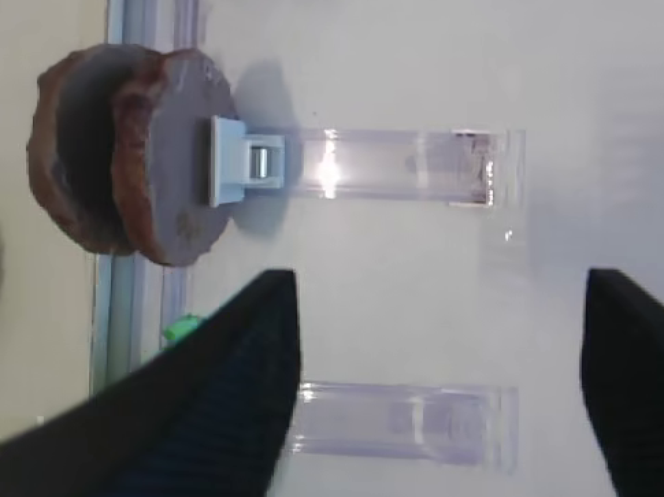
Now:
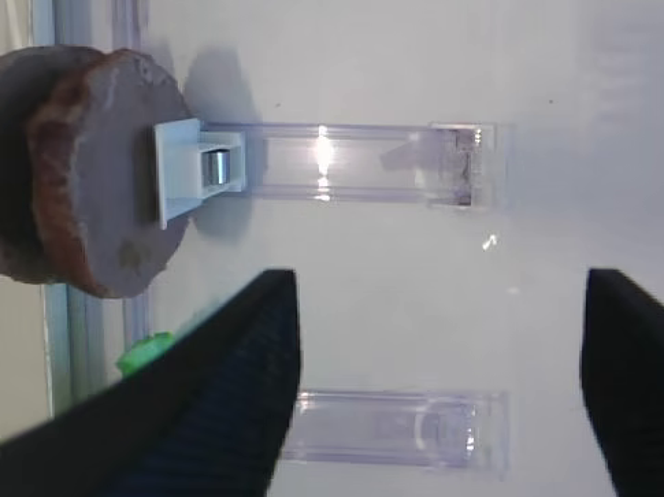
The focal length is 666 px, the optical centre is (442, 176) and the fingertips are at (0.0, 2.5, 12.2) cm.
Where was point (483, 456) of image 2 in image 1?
[493, 451]
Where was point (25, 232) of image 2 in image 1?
[97, 199]
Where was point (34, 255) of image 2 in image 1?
[102, 222]
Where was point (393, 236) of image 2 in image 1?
[414, 232]
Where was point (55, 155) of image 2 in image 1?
[137, 121]
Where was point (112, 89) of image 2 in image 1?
[183, 77]
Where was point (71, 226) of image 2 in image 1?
[144, 186]
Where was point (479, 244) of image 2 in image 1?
[492, 242]
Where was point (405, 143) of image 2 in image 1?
[428, 146]
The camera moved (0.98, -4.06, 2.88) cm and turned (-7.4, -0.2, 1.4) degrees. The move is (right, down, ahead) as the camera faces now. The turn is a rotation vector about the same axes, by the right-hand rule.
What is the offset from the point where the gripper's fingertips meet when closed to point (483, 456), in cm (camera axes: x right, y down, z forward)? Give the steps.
Same point in image 1: (493, 451)
Lens distortion: small
Corrected for the turn = (493, 451) rotated by (7.4, 0.2, -1.4) degrees = (499, 354)
Shift in y = 354 - 456 = -102 px
Pixels from centre = 354 - 176 = 178 px
Depth = (focal length · move down - pixels from centre · move ahead) / shift = (666 · (-4.06) - 178 · 2.88) / (-102) = (-2703.96 - 512.64) / (-102) = -3216.6 / (-102) = 31.5 cm
Right of the camera ≈ 2.0 cm
Down from the camera ≈ 13.1 cm
From the fingertips = (right, down, depth) - fingertips = (2.0, 13.1, 31.5) - (0.0, 2.5, 12.2) = (2.0, 10.6, 19.3) cm
Between the fingers? no
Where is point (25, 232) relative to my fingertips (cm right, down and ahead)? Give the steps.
Same point in image 1: (97, 199)
Lens distortion: small
Corrected for the turn = (97, 199) rotated by (7.4, 0.2, -1.4) degrees = (99, 121)
Shift in y = 121 - 232 = -111 px
Pixels from centre = 121 - 176 = -55 px
Depth = (focal length · move down - pixels from centre · move ahead) / shift = (666 · (-4.06) - (-55) · 2.88) / (-111) = (-2703.96 - (-158.4)) / (-111) = -2545.56 / (-111) = 22.9 cm
Right of the camera = (x - centre x) · depth / focal length = (25 - 442) · 22.9 / 666 = -14.3 cm
Down from the camera = (y - centre y) · depth / focal length = (232 - 176) · 22.9 / 666 = 1.9 cm
From the fingertips = (right, down, depth) - fingertips = (-14.3, 1.9, 22.9) - (0.0, 2.5, 12.2) = (-14.3, -0.6, 10.7) cm
Between the fingers? no
